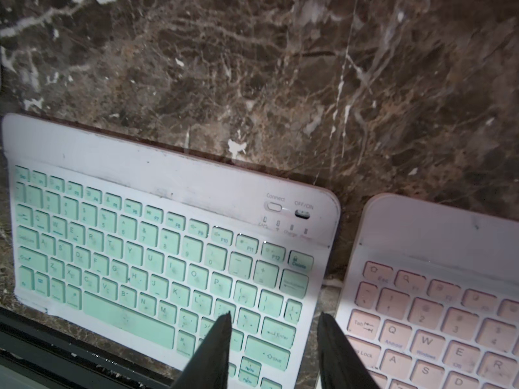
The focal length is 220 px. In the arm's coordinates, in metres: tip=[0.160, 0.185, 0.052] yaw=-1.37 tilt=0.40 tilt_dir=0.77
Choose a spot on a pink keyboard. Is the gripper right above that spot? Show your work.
Pink keyboard: pixel (440, 327)
Going straight down, the gripper lands at: (288, 280)
Gap right in the picture ≈ 0.083 m
Gap up in the picture ≈ -0.016 m
Picture right, in the arm's axes = (cos(yaw), sin(yaw)) = (cos(-1.37), sin(-1.37)) = (0.199, -0.980)
Picture up, in the arm's axes = (-sin(yaw), cos(yaw)) = (0.980, 0.199)
Move = gap right * picture right + gap up * picture up = 0.083 * (0.199, -0.980) + (-0.016) * (0.980, 0.199) = (0.001, -0.085) m
Target = tip + move = (0.160, 0.185) + (0.001, -0.085) = (0.161, 0.100) m
Distance to move = sqrt(0.001^2 + (-0.085)^2) = 0.085 m
Lined up (within 0.02 m)? 0.085 >= 0.02, so no
